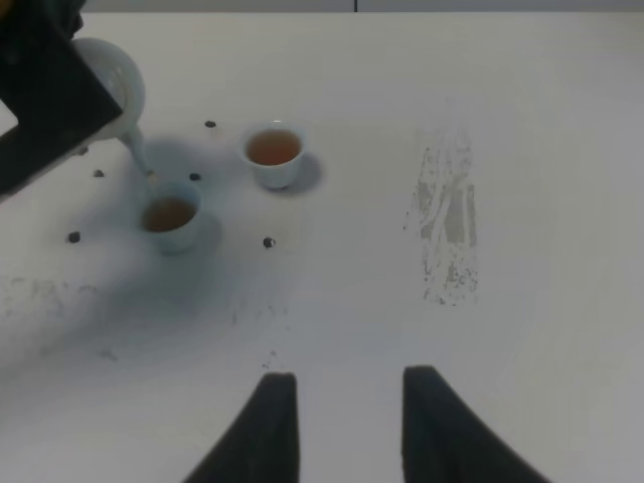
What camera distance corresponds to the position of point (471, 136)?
0.546 m

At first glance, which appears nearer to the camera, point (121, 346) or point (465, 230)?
point (121, 346)

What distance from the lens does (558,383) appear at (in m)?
0.390

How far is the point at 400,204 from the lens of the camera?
49.6 cm

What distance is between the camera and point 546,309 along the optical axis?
42.6cm

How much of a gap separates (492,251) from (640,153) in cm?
17.4

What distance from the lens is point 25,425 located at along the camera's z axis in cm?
39.0

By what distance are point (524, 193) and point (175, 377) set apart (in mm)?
308

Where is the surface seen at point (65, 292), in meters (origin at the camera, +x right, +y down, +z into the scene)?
(-0.190, 0.035, 0.457)

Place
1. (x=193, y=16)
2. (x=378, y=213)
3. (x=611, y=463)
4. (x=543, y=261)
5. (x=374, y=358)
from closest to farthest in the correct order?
(x=611, y=463) < (x=374, y=358) < (x=543, y=261) < (x=378, y=213) < (x=193, y=16)

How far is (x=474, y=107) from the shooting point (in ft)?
1.875

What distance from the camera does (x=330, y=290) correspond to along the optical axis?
44.5cm

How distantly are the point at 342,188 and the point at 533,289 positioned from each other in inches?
6.82

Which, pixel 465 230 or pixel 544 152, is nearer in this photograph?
pixel 465 230

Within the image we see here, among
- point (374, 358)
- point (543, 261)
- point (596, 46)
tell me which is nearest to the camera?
point (374, 358)

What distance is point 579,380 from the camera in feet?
1.282

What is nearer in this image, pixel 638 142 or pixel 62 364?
pixel 62 364

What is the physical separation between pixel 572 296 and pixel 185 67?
0.440 meters

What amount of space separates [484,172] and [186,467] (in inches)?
12.93

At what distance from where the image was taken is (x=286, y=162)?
479 millimetres

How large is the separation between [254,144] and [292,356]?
7.26 inches

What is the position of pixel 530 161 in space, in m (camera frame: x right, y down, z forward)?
(0.180, -0.072, 0.521)

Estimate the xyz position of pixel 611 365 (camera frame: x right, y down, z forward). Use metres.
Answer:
(0.188, 0.078, 0.396)
